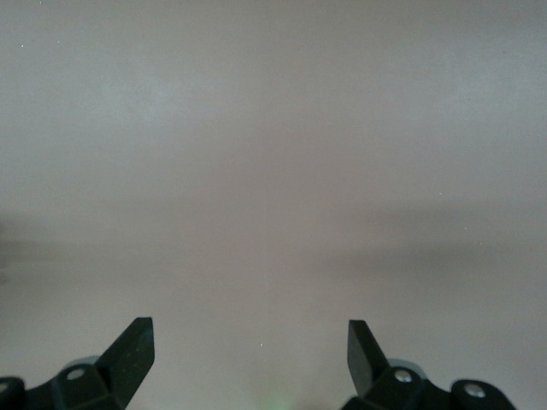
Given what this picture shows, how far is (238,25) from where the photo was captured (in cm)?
51.6

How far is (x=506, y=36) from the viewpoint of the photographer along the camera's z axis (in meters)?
0.517

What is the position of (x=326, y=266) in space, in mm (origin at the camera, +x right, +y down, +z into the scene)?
(91, 108, 596)

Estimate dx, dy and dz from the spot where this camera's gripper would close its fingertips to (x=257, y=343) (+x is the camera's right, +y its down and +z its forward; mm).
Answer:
(-24, 203, 465)

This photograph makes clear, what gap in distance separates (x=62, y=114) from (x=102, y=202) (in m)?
0.159

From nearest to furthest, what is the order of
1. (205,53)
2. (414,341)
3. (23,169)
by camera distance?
(205,53)
(23,169)
(414,341)

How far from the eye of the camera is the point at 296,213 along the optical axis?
576mm

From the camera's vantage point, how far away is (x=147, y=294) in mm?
610

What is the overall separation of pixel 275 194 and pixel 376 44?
289 millimetres

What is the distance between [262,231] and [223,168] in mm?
128

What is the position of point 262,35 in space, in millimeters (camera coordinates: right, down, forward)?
(-20, -270, 519)

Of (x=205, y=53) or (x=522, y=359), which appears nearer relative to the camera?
(x=205, y=53)

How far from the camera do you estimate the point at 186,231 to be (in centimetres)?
58.5

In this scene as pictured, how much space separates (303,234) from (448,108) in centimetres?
31.7

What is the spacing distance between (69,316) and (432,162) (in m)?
0.716

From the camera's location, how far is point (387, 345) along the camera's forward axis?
0.627 metres

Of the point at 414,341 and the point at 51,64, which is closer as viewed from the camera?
the point at 51,64

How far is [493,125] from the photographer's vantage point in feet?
1.786

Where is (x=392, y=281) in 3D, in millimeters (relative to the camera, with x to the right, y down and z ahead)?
(213, 137, 600)

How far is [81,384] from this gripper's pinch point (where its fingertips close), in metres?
0.080

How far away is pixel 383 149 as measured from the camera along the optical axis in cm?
55.3

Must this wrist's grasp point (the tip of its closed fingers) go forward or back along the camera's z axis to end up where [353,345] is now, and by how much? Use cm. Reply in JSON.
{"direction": "back", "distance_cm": 2.3}

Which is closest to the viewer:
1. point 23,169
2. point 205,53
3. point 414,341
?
point 205,53

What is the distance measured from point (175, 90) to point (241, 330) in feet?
1.455

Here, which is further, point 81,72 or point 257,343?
point 257,343

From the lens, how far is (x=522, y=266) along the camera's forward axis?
23.32 inches

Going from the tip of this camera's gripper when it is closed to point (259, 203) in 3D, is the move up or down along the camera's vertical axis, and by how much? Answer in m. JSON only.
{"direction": "up", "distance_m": 0.064}
